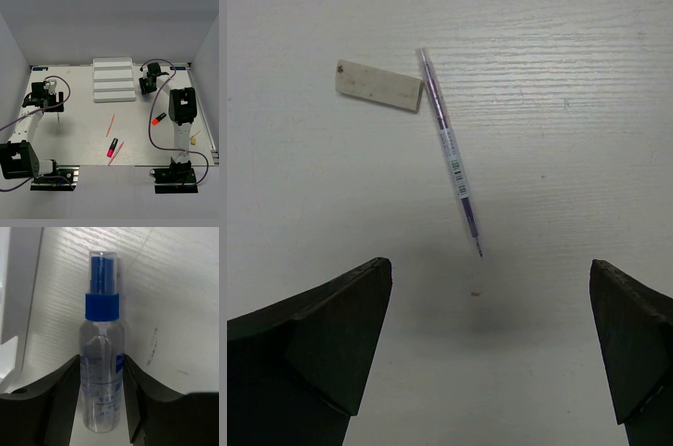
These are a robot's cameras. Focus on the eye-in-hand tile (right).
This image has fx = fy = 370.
If the gripper were to line up with the thin pale pen seen at (451,158), would it shift left or right?
A: right
B: left
B: left
If the gripper were to line up with the small cream block seen at (379,85), would it shift left or right?
A: right
B: left
B: left
Report the distance the thin pale pen seen at (451,158) lies ahead of the fingertips along the gripper's heading.
A: 185 mm
B: 111 mm
C: 66 mm
B: 111 mm
